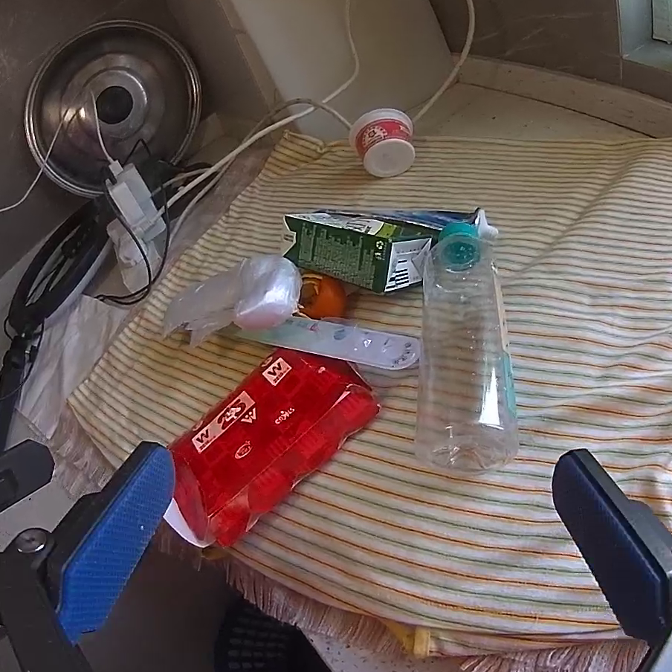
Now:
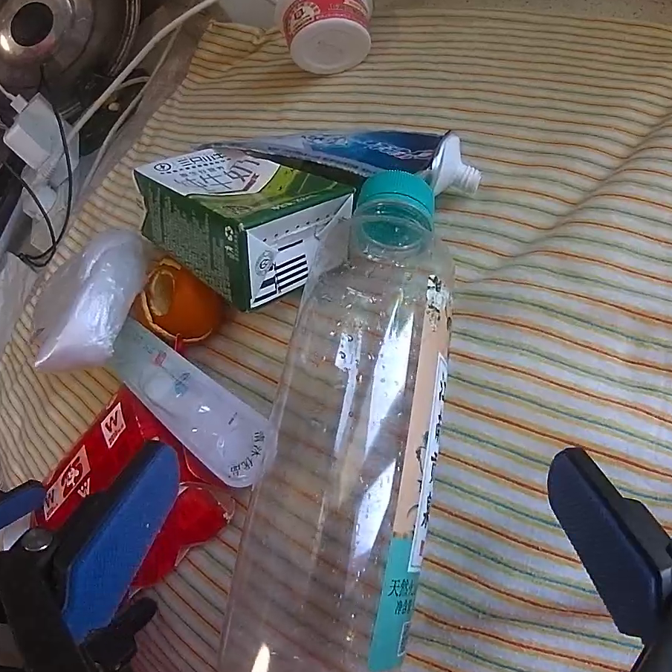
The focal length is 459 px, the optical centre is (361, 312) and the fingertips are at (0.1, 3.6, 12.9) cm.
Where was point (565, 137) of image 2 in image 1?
[542, 211]
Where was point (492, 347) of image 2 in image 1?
[519, 306]
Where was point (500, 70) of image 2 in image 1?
[499, 176]
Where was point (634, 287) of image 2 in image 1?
[588, 274]
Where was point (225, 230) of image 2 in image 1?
[377, 243]
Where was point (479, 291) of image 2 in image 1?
[508, 284]
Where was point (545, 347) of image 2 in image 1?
[547, 303]
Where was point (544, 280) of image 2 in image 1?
[541, 275]
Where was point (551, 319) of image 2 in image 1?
[548, 291]
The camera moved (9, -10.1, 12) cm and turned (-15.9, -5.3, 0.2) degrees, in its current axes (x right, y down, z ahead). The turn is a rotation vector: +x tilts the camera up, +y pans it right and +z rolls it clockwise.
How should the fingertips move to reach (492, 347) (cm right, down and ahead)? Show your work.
In image 1: (519, 306)
Lens distortion: small
With the camera's turn undone = (519, 306) rotated by (15.9, 5.3, -0.2) degrees = (577, 171)
Parallax in y = 171 − 347 = -176 px
Pixels from centre = 171 − 312 = -141 px
Depth = (focal length × move down − pixels from centre × move ahead) ÷ parallax = (459 × (-10.1) − (-141) × 12) ÷ (-176) = (-4635.9 − (-1692)) ÷ (-176) = -2943.9 ÷ (-176) = 16.7 cm
Right of the camera ≈ 5.0 cm
Down from the camera ≈ 1.3 cm
Offset = (right, down, depth) − fingertips = (5.0, 1.3, 16.7) − (0.1, 3.6, 12.9) = (4.9, -2.3, 3.8) cm
Would the fingertips close on that exact spot? no
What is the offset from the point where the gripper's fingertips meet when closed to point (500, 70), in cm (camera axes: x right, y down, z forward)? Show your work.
In image 1: (499, 176)
Lens distortion: large, but it mostly cancels out here
With the camera's turn undone = (499, 176) rotated by (15.9, 5.3, -0.2) degrees = (569, 11)
Parallax in x = 569 − 500 = 69 px
Pixels from centre = 569 − 361 = 208 px
Depth = (focal length × move right − pixels from centre × move ahead) ÷ parallax = (459 × 9 − 208 × 12) ÷ 69 = (4131 − 2496) ÷ 69 = 1635 ÷ 69 = 23.7 cm
Right of the camera ≈ 8.3 cm
Down from the camera ≈ -14.5 cm
Offset = (right, down, depth) − fingertips = (8.3, -14.5, 23.7) − (0.1, 3.6, 12.9) = (8.2, -18.1, 10.8) cm
Would the fingertips close on that exact spot? no
